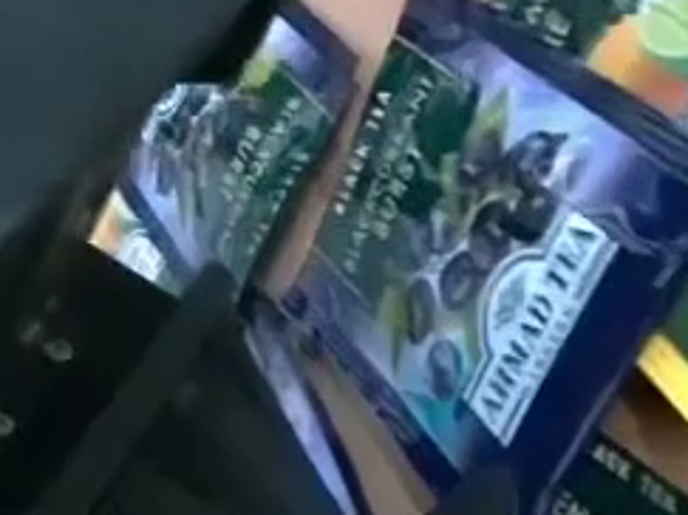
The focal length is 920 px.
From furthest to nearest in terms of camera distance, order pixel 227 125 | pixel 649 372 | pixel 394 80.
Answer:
pixel 227 125
pixel 394 80
pixel 649 372

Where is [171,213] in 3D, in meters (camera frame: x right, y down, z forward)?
(-0.034, -0.008, 0.204)

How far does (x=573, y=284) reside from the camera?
112mm

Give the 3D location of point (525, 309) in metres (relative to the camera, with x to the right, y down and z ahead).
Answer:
(0.024, 0.007, 0.118)

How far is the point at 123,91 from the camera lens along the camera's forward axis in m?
0.082

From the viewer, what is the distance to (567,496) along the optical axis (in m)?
0.108

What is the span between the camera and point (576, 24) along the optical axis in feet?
0.404

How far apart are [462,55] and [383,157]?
2.1 cm

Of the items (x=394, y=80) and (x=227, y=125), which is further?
(x=227, y=125)

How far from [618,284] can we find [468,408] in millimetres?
28

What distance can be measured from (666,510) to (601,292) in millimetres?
27

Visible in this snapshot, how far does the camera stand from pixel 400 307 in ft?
0.451

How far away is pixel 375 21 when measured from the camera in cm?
16.5

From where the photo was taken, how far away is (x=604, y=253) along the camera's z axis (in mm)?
108

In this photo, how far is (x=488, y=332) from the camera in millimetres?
122

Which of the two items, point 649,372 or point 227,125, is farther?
point 227,125

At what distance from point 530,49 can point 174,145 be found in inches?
3.91

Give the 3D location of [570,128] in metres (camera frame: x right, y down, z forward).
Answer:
(0.029, -0.017, 0.117)

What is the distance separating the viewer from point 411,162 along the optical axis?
0.141 m

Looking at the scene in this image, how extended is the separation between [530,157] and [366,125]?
38 millimetres

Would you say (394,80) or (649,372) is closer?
(649,372)

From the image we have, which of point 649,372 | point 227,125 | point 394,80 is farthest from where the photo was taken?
point 227,125
